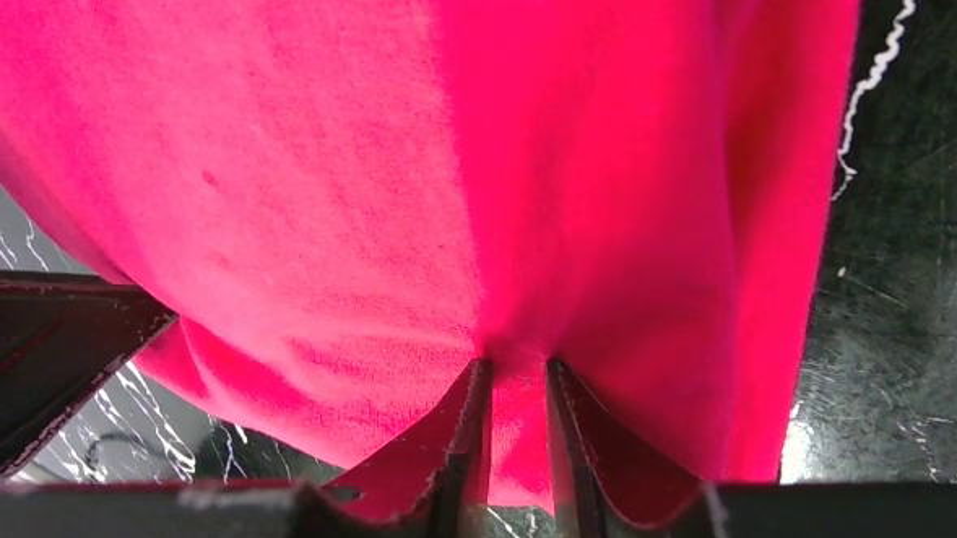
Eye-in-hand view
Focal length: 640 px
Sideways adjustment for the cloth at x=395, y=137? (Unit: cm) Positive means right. -2.5
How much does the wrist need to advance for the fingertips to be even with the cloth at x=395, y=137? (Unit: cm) 2.9
